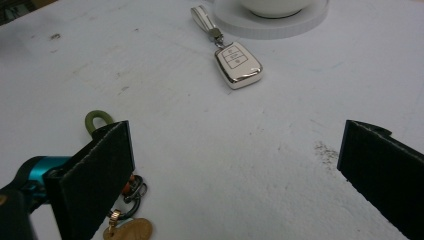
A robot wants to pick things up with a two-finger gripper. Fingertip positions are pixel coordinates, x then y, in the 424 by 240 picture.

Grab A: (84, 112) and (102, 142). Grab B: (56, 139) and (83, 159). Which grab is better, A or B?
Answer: A

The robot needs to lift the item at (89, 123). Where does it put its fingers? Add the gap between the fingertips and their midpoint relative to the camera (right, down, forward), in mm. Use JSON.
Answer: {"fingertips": [[97, 102], [97, 148]], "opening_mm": 67, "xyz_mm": [-119, 4, 225]}

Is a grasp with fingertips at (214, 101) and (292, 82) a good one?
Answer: No

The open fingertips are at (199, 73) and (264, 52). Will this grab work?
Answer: Yes

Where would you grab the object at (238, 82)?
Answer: [[210, 76], [259, 58]]

